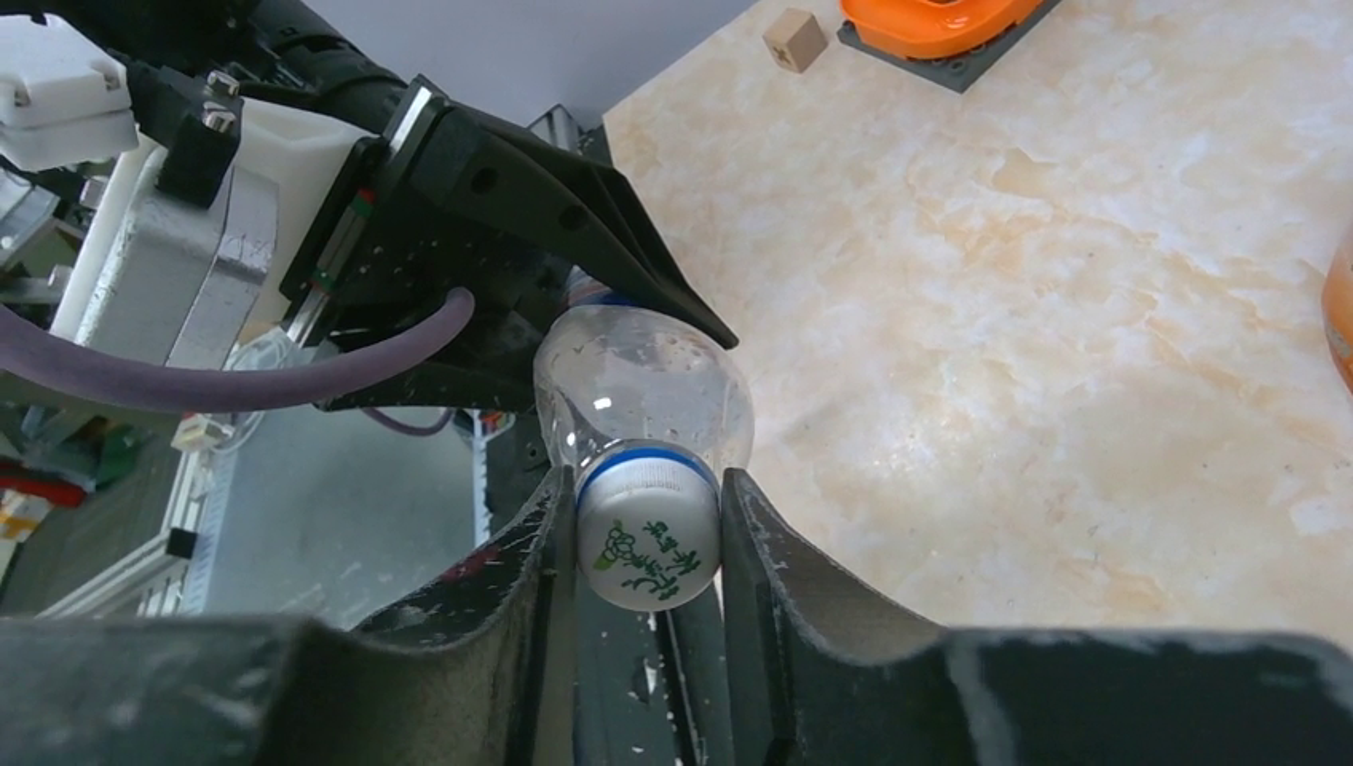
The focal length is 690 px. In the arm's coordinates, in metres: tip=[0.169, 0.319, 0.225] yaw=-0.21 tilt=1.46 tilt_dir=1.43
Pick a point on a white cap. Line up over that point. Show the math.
White cap: at (645, 544)
Where the gripper would land: (906, 661)
Gap right in the image ~ 0.005 m (measured parallel to the ground, though from here the point appears left of the landing spot)
Gap up in the image ~ -0.019 m (measured parallel to the ground, though from here the point appears above the landing spot)
Image right, in the arm's axes = (cos(yaw), sin(yaw)) = (cos(-0.21), sin(-0.21)) = (0.978, -0.208)
Image up, in the arm's axes = (-sin(yaw), cos(yaw)) = (0.208, 0.978)
Move = gap right * image right + gap up * image up = 0.005 * (0.978, -0.208) + (-0.019) * (0.208, 0.978) = (0.001, -0.020) m
New position = tip + move = (0.169, 0.319) + (0.001, -0.020) = (0.170, 0.299) m
Length of the move = sqrt(0.001**2 + (-0.020)**2) = 0.02002 m
Lined up to begin with (within 0.02 m)? 0.02002 >= 0.02, so no
